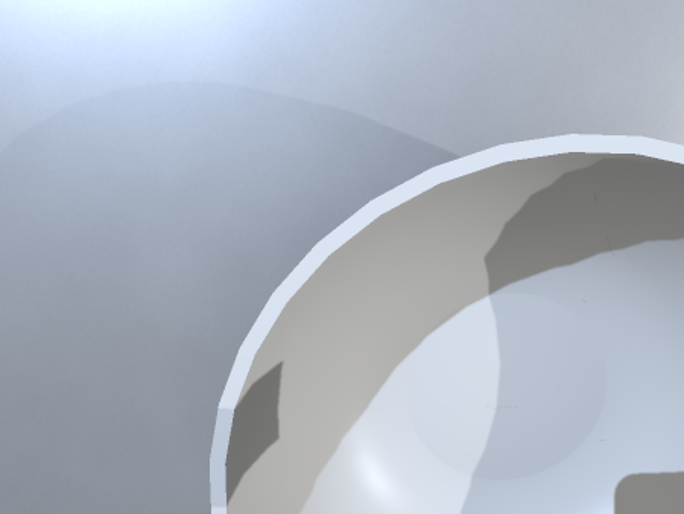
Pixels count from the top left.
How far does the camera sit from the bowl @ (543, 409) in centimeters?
Roughly 17.7cm.
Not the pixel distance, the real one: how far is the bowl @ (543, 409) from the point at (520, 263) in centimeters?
Roughly 4.2cm.
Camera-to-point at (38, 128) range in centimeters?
Roughly 16.7cm.
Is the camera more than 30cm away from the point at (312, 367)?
Nope.
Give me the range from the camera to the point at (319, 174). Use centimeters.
Roughly 16.9cm.
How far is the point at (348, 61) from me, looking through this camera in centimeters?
Roughly 16.3cm.
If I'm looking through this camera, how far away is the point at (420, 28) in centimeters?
Roughly 16.1cm.
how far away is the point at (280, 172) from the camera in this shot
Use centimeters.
Roughly 16.9cm.
